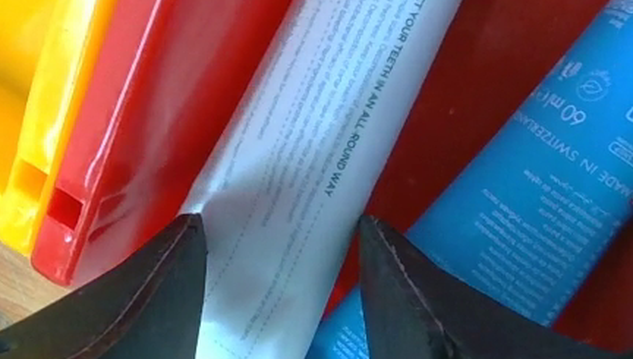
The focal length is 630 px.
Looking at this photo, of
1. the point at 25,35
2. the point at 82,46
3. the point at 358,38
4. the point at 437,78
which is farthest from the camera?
the point at 25,35

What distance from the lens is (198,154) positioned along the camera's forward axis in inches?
6.08

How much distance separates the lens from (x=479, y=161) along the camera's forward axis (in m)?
0.137

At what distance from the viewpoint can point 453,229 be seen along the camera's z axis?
13.4 centimetres

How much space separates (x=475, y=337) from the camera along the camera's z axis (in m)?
0.078

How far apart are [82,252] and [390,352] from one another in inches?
2.51

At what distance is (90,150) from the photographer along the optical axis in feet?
0.375

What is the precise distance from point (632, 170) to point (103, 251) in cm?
10.9

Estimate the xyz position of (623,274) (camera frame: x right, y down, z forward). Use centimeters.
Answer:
(6.5, 2.0, 13.8)

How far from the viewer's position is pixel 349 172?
137 mm

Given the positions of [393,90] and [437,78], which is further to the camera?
[437,78]

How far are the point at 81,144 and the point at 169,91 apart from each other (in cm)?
2.0

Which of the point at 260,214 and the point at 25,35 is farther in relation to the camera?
the point at 25,35

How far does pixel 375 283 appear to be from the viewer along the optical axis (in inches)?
5.07

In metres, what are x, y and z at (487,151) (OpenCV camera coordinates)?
(0.037, -0.006, 0.137)

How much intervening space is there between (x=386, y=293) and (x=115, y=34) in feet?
0.221

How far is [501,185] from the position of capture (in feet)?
0.427

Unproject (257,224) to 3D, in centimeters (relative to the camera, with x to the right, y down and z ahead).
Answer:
(-1.3, 1.0, 13.9)

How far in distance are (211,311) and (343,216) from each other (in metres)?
0.037

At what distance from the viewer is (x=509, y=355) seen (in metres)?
0.070

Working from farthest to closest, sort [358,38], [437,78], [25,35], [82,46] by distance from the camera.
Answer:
[25,35] > [437,78] > [358,38] > [82,46]
